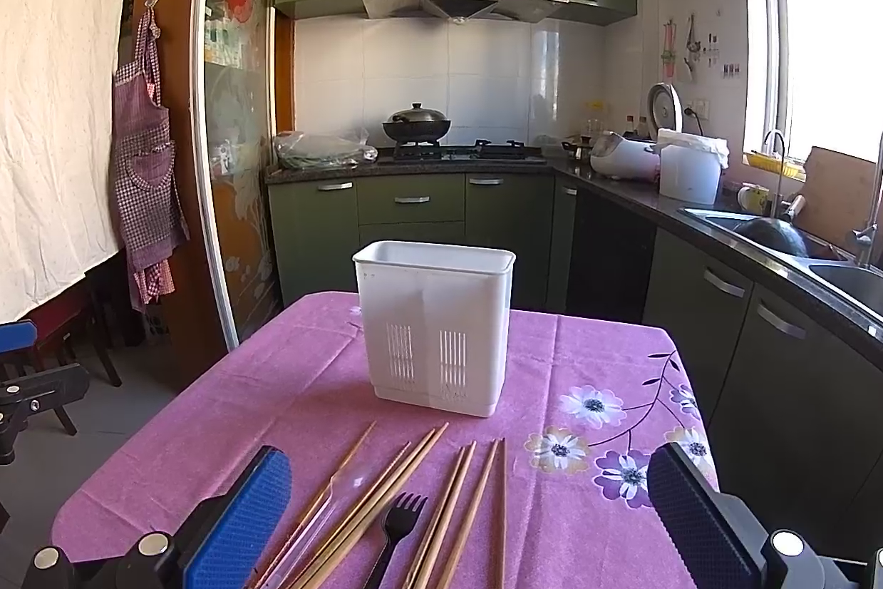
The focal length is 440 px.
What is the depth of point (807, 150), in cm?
109.7
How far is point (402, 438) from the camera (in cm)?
41.1
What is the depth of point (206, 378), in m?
0.48
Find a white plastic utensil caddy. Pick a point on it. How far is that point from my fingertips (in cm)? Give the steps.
Where the fingertips would meet: at (467, 452), depth ~ 12.9 cm
White plastic utensil caddy: at (433, 303), depth ~ 38.7 cm
Ahead = object depth - fingertip depth = 38.7 - 12.9 = 25.8 cm
Right of the fingertips ~ -2.8 cm
Down from the fingertips ~ -6.1 cm
Straight-line distance = sqrt(ahead**2 + right**2 + down**2) = sqrt(25.8**2 + (-2.8)**2 + (-6.1)**2) = 26.7 cm
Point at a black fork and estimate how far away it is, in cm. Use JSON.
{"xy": [402, 515], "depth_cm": 31.7}
